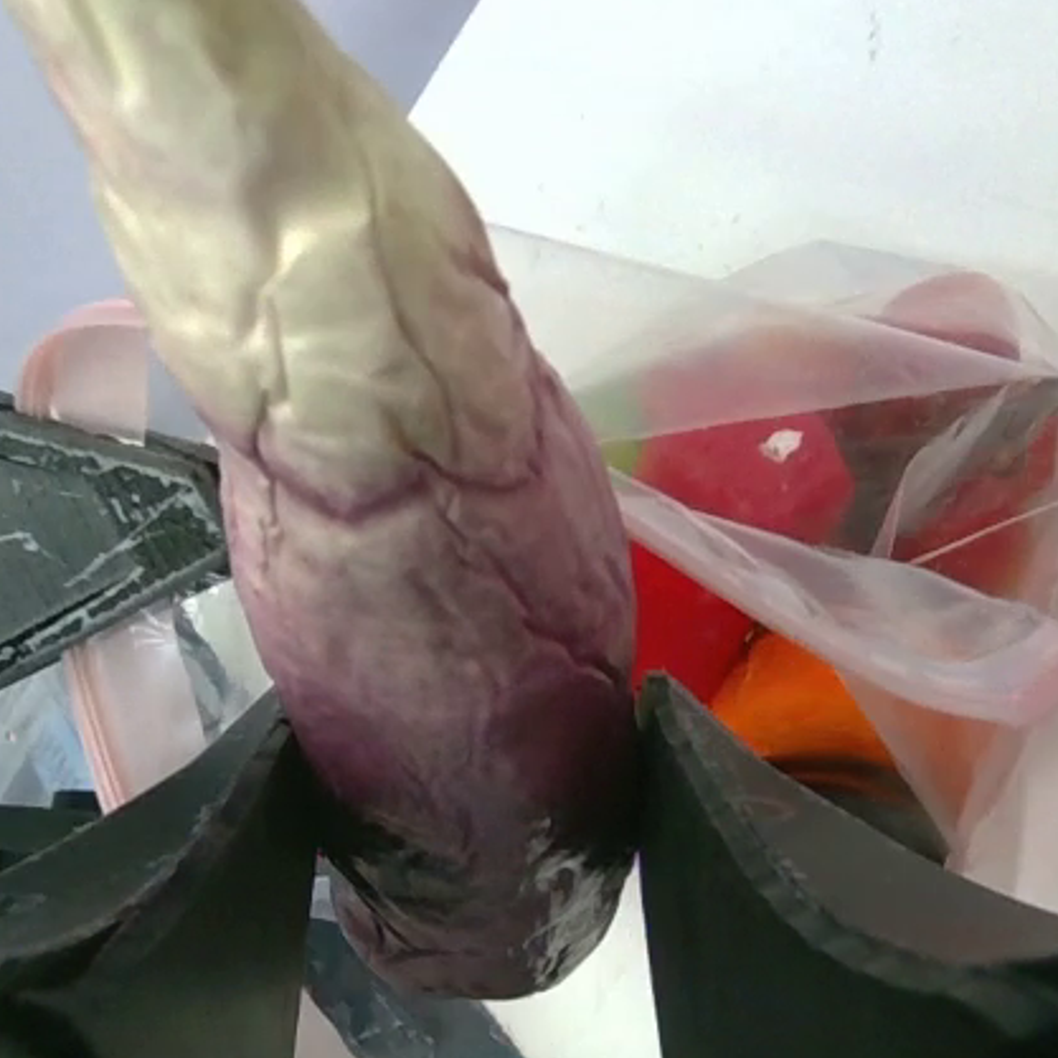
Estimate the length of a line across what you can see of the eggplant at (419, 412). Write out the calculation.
Actual span ≈ 3.2 cm
Edges: (222, 486), (548, 365)
Span in the image = √((548 - 222)² + (486 - 365)²) = 348 px
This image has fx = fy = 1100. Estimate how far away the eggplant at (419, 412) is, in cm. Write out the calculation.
Depth = focal length × actual span / span in the image = 1100 × 3.2 / 348 = 10.1 cm
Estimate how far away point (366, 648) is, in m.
0.104
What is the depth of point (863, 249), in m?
0.391
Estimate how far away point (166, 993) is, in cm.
7.3
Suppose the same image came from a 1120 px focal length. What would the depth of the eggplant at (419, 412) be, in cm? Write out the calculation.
Depth = focal length × actual span / span in the image = 1120 × 3.2 / 348 = 10.3 cm
